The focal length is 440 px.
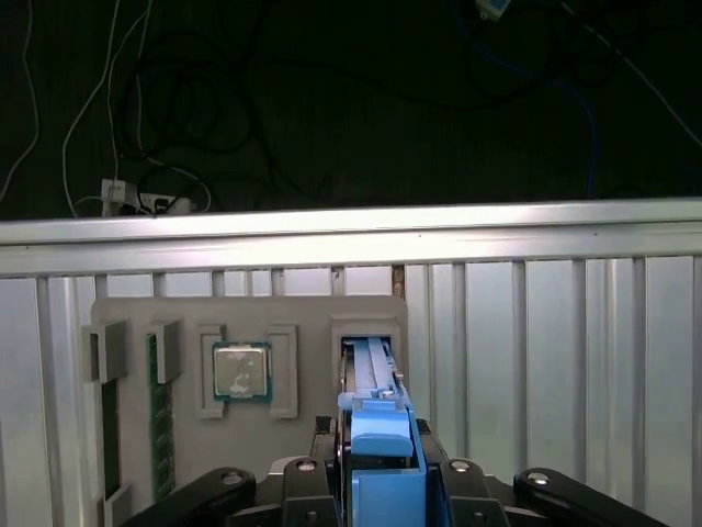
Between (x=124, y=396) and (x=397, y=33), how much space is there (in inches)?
42.86

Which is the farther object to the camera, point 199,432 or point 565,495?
point 199,432

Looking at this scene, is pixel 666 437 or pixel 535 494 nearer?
pixel 535 494

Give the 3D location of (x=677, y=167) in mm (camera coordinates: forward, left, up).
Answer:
(1112, -846, 264)

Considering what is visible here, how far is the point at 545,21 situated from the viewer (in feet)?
3.582

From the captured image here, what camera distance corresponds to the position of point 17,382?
11.51 inches

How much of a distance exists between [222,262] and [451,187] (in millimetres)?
915

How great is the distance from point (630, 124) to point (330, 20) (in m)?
0.813

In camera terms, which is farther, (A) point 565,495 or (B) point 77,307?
(B) point 77,307

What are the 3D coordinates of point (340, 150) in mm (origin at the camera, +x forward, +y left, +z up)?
(1108, 27, 302)

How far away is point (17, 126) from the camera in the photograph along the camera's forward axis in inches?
44.57

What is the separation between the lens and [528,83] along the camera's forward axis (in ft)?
3.610

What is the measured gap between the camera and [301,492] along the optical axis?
0.315 feet

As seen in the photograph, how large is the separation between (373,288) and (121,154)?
1.082 meters

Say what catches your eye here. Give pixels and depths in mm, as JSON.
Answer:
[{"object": "grey tray", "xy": [163, 313], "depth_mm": 282}, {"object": "disk", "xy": [371, 372], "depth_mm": 186}]

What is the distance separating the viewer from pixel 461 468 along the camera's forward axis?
111 millimetres

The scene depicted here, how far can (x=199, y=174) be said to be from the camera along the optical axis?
111.7 cm

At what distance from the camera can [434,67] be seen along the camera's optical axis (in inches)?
43.19
